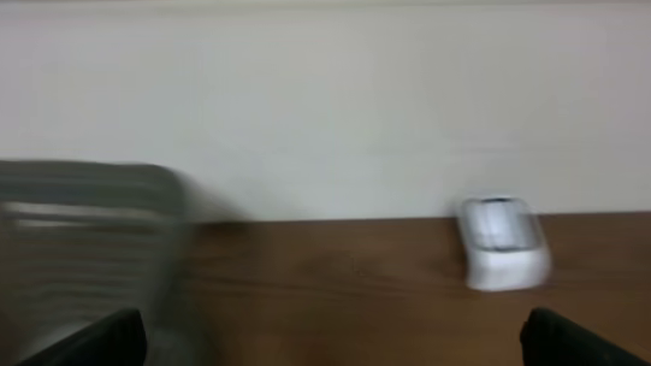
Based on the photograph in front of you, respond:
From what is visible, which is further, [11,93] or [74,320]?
[11,93]

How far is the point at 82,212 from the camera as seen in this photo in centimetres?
38.5

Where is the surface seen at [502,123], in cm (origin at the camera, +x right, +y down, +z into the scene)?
(25.3, -8.5, 55.6)

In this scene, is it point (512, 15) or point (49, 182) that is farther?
point (512, 15)

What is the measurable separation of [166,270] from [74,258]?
0.688ft

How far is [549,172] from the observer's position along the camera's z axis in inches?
24.07

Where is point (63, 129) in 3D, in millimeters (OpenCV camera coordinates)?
(-386, -79, 576)

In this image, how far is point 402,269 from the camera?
605 mm

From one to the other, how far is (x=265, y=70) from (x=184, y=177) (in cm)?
23.2

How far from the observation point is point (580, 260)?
60.5 cm

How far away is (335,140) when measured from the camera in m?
0.576

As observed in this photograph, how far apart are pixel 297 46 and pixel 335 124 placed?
0.120m

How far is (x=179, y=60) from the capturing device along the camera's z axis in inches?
20.08

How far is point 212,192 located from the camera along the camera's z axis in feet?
2.127

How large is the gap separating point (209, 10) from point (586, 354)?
1.651ft

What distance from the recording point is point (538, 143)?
22.76 inches

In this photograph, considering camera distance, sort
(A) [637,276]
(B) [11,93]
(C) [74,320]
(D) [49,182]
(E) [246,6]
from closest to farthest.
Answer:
(D) [49,182]
(E) [246,6]
(C) [74,320]
(B) [11,93]
(A) [637,276]

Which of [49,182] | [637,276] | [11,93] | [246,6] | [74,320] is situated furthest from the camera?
[637,276]

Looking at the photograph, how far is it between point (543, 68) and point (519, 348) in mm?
370

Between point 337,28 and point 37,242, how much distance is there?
0.416 m

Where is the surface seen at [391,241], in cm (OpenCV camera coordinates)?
(11.0, 9.7, 64.5)

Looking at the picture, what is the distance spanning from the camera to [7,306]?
1.465 feet
